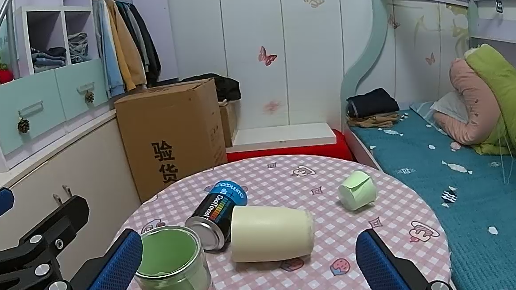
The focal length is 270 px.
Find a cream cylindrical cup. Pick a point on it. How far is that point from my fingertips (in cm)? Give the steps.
Where the fingertips would meet: pixel (251, 229), depth ≈ 12.9 cm
Cream cylindrical cup: pixel (264, 233), depth ≈ 33.1 cm
Ahead = object depth − fingertip depth = 33.1 − 12.9 = 20.2 cm
Right of the fingertips ≈ 1.9 cm
Down from the fingertips ≈ 6.3 cm
Straight-line distance = √(ahead² + right² + down²) = √(20.2² + 1.9² + 6.3²) = 21.2 cm
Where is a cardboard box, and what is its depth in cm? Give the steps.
Position in the image: (227, 108)
Opposite edges: (228, 101), (228, 147)
Size in the image = 147 − 101 = 46 px
Physical size ≈ 28.9 cm
Distance from the camera = focal length × physical size ÷ size in the image = 270 × 28.9 ÷ 46 = 169.6 cm
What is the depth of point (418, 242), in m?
0.335
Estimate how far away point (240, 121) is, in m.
1.930
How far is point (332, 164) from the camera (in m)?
0.612
